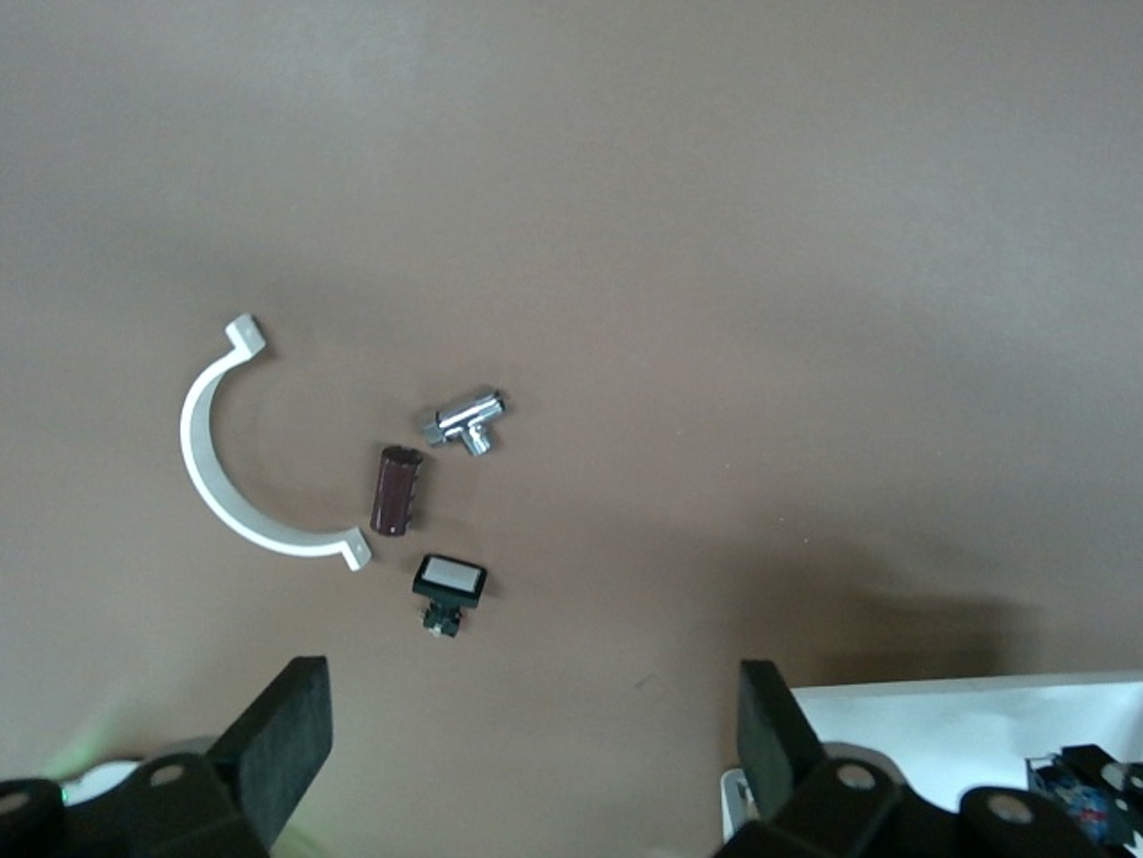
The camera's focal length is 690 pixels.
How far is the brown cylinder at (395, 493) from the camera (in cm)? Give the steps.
Actual size ≈ 6.4 cm
Opposite edges: (389, 534), (403, 448)
Apparent size = √((403 - 389)² + (534 - 448)²) = 87 px
Depth = focal length · actual size / apparent size = 690 · 6.4 / 87 = 50.8 cm
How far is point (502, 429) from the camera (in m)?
0.50
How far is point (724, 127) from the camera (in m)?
0.42
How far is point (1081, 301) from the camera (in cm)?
44.2
